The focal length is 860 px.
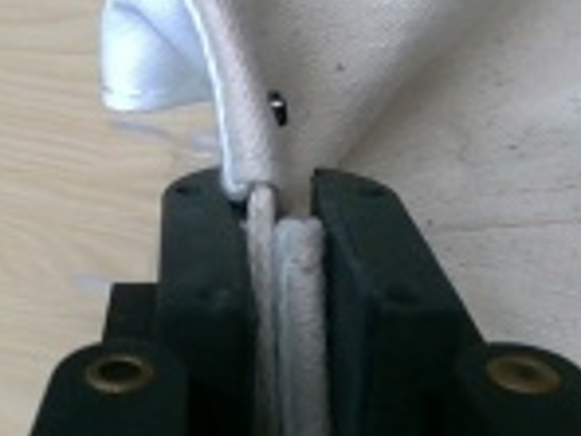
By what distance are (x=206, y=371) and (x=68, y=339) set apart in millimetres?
354

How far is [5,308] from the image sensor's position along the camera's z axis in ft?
1.405

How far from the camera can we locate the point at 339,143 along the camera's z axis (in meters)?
0.136

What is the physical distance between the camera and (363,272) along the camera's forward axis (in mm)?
82

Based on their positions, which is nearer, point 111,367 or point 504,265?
point 111,367

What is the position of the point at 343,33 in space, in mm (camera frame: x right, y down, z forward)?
(8, -28, 131)

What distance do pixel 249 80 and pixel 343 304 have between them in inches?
1.18

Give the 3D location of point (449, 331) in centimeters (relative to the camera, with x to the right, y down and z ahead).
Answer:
(1.4, 1.0, 7.8)

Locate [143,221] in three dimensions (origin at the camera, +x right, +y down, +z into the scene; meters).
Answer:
(-0.071, 0.002, 0.405)

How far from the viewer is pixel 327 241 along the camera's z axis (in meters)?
0.092

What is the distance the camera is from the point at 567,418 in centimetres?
6.8

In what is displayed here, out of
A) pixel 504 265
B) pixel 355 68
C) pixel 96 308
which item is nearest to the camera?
pixel 355 68

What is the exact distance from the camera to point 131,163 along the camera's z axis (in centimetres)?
41.0

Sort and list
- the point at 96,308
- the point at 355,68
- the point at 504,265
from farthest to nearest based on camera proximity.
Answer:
the point at 96,308, the point at 504,265, the point at 355,68

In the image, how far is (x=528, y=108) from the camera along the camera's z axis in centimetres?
16.9

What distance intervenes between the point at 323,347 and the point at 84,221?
34.2 centimetres

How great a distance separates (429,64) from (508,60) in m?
0.020

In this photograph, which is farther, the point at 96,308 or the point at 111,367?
the point at 96,308

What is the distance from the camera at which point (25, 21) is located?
0.435 meters

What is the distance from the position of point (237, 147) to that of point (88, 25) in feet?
1.142

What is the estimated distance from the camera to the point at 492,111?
168 mm

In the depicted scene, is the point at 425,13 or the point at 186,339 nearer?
the point at 186,339

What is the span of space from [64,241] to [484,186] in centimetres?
29.3
